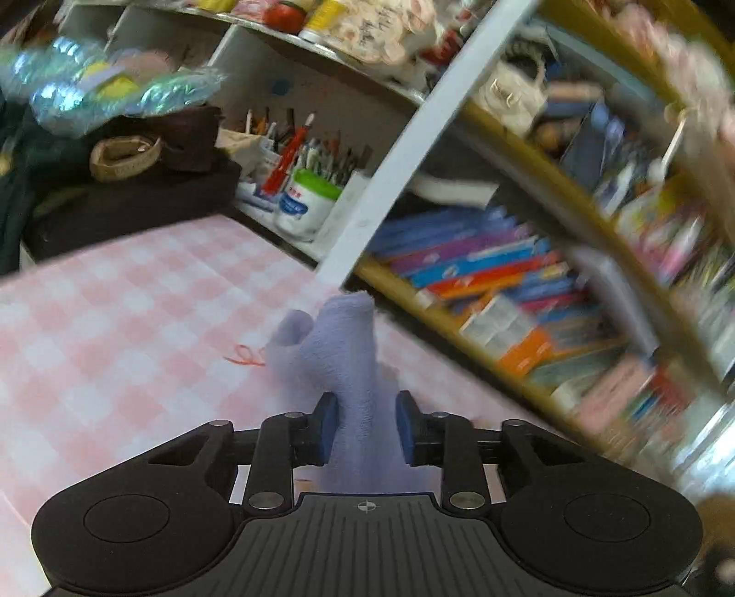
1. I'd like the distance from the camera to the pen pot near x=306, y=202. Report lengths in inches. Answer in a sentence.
From the viewpoint of this photo, the pen pot near x=306, y=202 is 20.4 inches away.
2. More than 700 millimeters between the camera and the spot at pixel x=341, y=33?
no
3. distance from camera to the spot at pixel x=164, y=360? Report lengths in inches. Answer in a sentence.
From the lens, the spot at pixel x=164, y=360 is about 8.7 inches away.
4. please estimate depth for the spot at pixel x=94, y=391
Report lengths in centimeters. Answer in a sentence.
Seen from the camera, the spot at pixel x=94, y=391 lies at a depth of 16.4 centimeters.
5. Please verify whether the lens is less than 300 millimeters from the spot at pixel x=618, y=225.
no
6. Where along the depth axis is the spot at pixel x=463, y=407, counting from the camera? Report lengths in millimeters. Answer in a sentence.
The camera sees the spot at pixel x=463, y=407 at a depth of 432 millimeters.
